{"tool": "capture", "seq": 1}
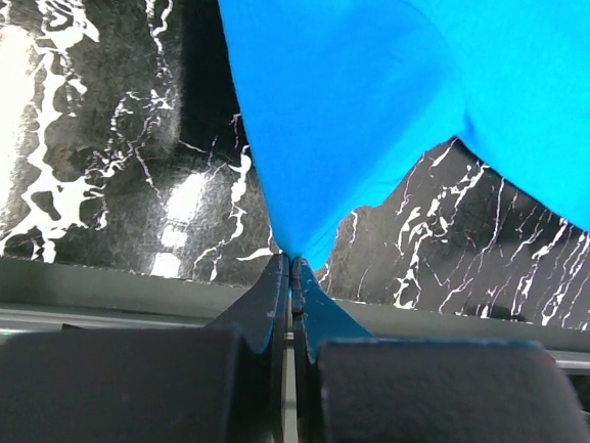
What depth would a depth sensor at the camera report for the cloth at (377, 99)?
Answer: 0.228 metres.
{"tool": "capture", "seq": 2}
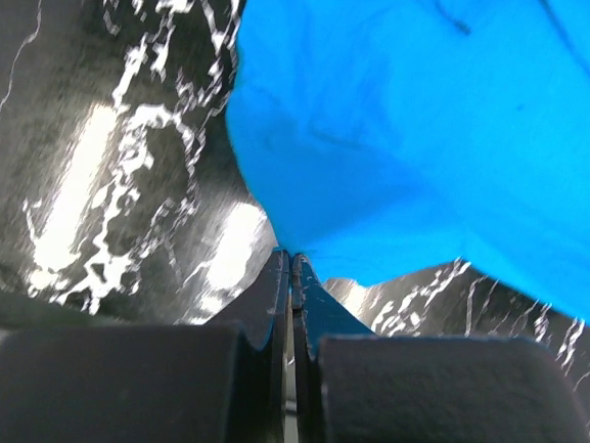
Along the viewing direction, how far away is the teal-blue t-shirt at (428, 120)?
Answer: 0.335 metres.
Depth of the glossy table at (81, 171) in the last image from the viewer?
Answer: 0.273 metres.
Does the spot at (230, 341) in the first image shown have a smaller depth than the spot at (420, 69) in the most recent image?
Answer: Yes.
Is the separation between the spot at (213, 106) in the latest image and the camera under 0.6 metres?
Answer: Yes.
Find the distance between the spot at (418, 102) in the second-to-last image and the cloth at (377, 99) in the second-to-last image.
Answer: 0.030 metres.
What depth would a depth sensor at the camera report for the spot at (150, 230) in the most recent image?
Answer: 0.293 metres.
